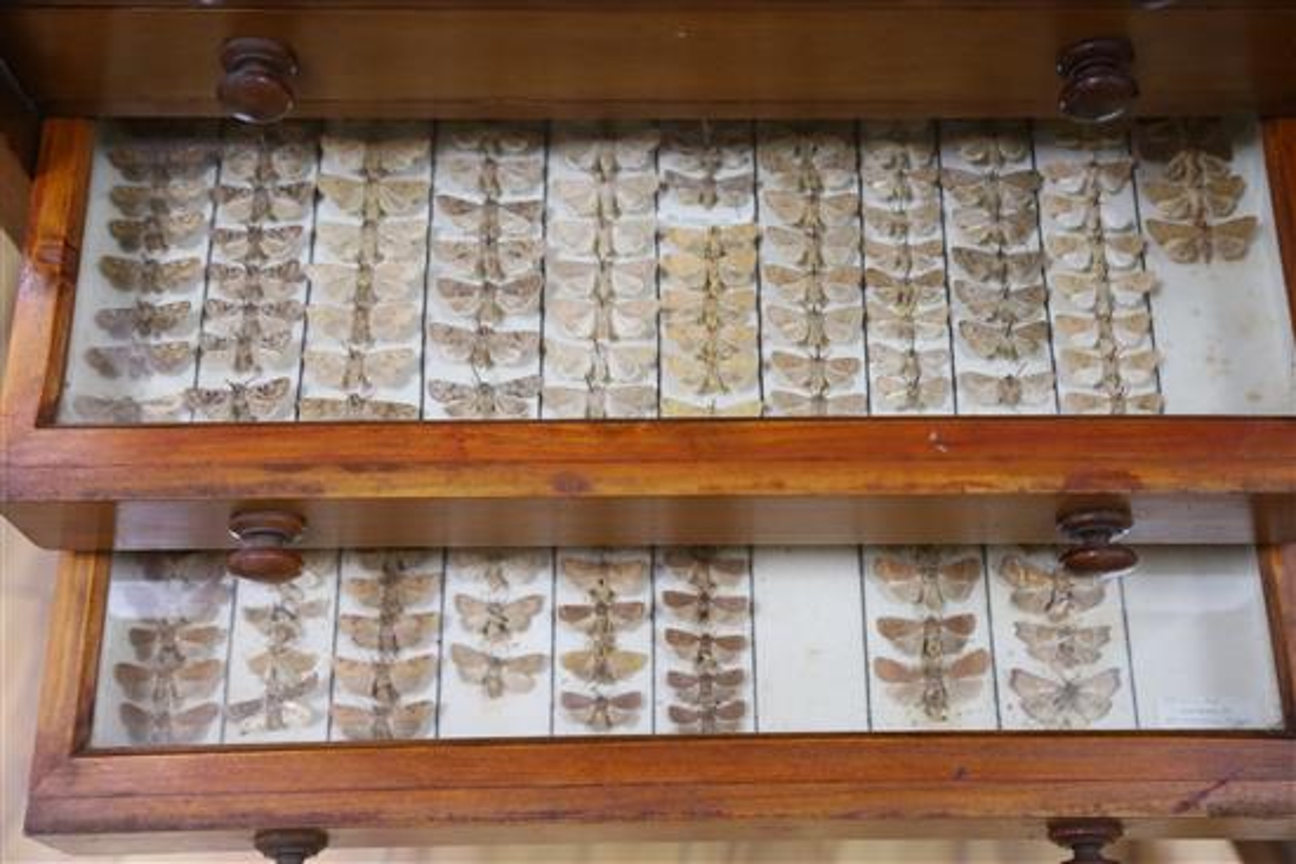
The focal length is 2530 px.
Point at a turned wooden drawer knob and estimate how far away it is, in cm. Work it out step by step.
Pixel: (258, 78)
Opposite edges: (253, 38), (260, 121)
Apparent size = √((260 − 253)² + (121 − 38)²) = 83 px
Actual size ≈ 2.7 cm
Distance = focal length × actual size ÷ apparent size = 2530 × 2.7 ÷ 83 = 82.3 cm
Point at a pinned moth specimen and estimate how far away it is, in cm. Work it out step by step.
Pixel: (934, 681)
Opposite edges: (880, 679), (983, 676)
Apparent size = √((983 − 880)² + (679 − 676)²) = 103 px
Actual size ≈ 3.6 cm
Distance = focal length × actual size ÷ apparent size = 2530 × 3.6 ÷ 103 = 88.4 cm
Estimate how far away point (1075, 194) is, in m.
0.926
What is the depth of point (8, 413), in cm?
84.2
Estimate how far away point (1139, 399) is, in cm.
90.0
